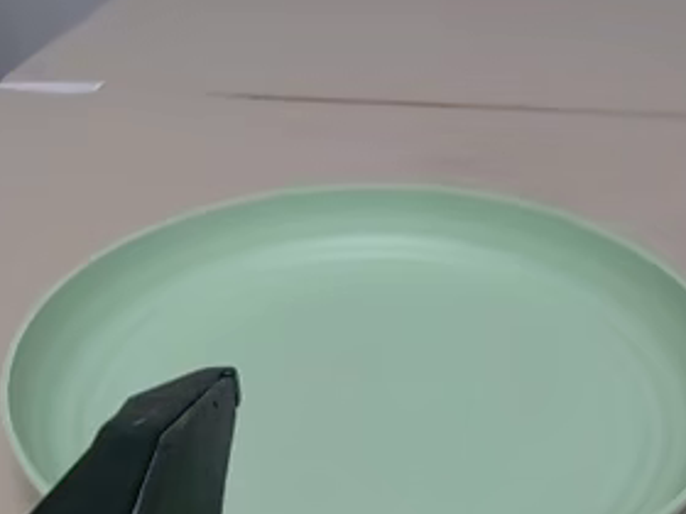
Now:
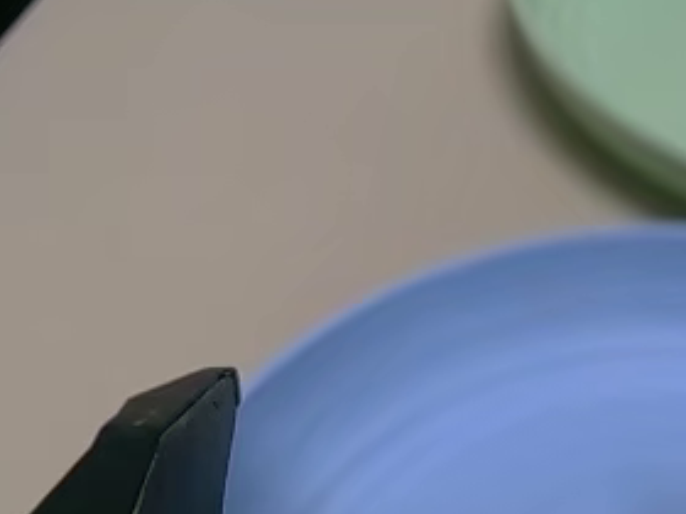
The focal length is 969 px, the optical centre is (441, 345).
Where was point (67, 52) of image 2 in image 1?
out of view
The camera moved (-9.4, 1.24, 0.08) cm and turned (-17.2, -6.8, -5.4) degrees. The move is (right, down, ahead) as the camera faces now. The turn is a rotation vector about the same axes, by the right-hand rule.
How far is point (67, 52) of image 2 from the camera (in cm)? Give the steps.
Match in image 1: out of view, so can't triangulate
Depth by eye: about 26.2 cm
